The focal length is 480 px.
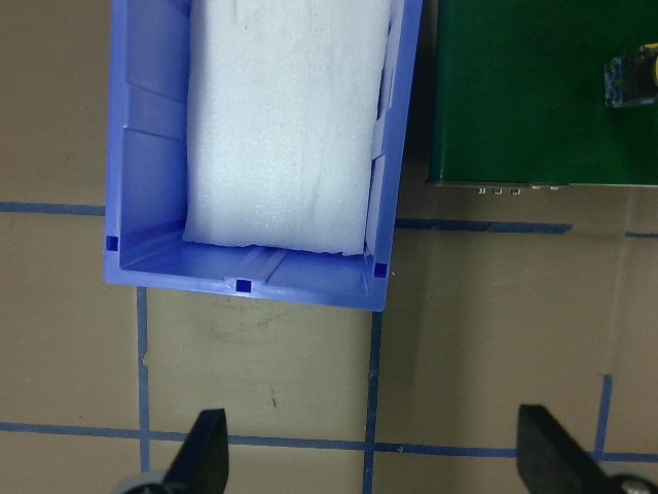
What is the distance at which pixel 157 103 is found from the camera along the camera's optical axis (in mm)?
368

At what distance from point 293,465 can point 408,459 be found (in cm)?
12.3

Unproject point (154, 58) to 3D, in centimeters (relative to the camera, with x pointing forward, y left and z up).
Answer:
(35.8, 13.3, 14.3)

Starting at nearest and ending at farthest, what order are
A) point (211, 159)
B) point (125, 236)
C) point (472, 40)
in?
1. point (125, 236)
2. point (472, 40)
3. point (211, 159)

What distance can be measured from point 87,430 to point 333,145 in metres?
0.40

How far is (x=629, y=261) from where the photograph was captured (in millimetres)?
469

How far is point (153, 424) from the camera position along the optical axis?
50.9 cm

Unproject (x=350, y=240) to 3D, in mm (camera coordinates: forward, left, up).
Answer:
(437, -17, 8)

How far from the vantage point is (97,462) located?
51.8 centimetres

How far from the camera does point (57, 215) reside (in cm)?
47.7

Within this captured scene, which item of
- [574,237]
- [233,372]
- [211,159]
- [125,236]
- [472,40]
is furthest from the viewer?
[233,372]

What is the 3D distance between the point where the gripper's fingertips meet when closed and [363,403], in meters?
0.35

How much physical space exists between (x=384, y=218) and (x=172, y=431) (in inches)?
13.80

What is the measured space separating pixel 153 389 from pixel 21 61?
349 mm

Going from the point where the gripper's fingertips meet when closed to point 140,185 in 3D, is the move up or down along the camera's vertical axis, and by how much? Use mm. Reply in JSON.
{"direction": "up", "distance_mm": 104}

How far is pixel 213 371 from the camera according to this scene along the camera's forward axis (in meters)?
0.50

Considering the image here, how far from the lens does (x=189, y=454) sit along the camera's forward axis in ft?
0.39

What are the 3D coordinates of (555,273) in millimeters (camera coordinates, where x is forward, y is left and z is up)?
(473, -222, -24)

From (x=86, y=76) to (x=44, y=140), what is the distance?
0.249 feet

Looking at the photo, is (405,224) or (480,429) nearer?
(405,224)

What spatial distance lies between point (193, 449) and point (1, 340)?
19.38 inches

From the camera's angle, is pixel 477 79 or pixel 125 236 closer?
pixel 125 236

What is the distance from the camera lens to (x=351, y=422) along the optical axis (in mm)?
503

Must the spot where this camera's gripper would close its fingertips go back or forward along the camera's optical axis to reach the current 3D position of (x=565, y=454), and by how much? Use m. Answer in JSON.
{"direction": "back", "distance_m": 0.043}

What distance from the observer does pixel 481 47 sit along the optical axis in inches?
14.67

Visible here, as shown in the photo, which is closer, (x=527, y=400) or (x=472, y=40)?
(x=472, y=40)

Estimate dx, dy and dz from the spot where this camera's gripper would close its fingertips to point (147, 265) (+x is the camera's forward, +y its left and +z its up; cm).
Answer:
(19.4, 14.9, 4.5)
